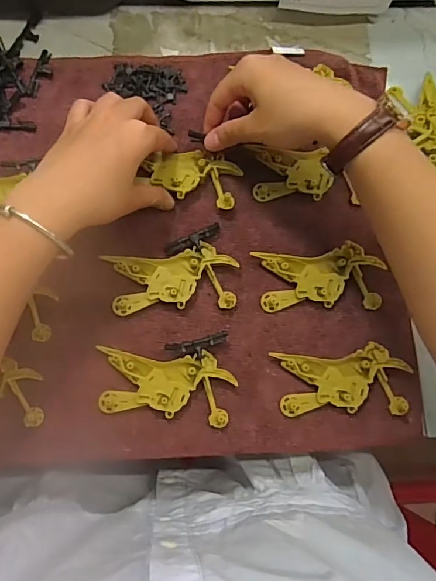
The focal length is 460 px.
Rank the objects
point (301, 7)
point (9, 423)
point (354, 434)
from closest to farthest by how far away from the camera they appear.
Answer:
point (9, 423) → point (354, 434) → point (301, 7)

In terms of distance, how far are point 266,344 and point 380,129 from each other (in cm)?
17.6

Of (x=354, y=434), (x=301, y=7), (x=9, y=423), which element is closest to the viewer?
(x=9, y=423)

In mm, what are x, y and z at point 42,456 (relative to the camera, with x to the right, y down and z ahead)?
(-129, 122, 329)

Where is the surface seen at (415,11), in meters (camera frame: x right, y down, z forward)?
(0.188, -0.268, 0.454)

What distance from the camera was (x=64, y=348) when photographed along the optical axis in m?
0.346

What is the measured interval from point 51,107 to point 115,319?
192mm

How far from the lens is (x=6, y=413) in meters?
0.327

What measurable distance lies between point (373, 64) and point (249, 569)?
428 mm

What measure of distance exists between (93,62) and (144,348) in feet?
0.836

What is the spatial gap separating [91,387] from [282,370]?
149 millimetres

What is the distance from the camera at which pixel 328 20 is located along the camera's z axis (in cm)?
44.3

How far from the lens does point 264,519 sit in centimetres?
30.3

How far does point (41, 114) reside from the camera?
14.87 inches

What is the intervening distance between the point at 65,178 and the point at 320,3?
0.298 metres

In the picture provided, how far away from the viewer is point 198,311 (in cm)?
36.7

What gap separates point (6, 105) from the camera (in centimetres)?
37.0

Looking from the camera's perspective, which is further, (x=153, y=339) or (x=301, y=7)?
(x=301, y=7)

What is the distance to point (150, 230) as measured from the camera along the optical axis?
368 millimetres

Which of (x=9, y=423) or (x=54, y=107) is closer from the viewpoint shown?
(x=9, y=423)

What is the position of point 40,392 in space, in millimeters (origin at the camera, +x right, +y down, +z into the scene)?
(-135, 77, 337)

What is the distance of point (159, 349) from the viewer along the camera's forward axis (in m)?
0.358
